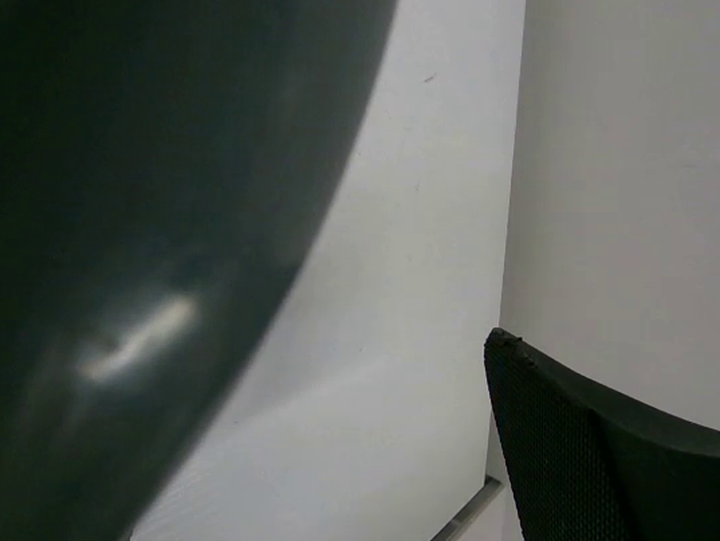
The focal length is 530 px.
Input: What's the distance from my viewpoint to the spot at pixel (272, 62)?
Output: ~204 millimeters
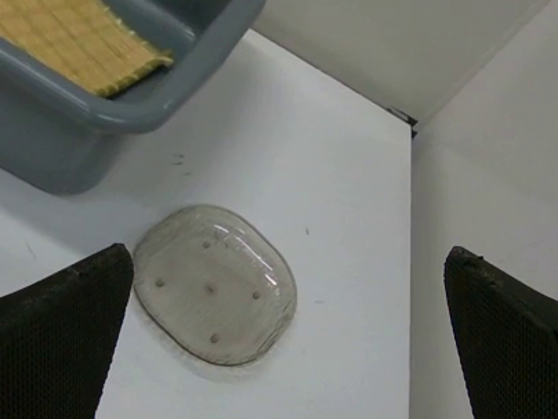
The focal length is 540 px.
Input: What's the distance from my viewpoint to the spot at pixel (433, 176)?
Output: ~734 millimeters
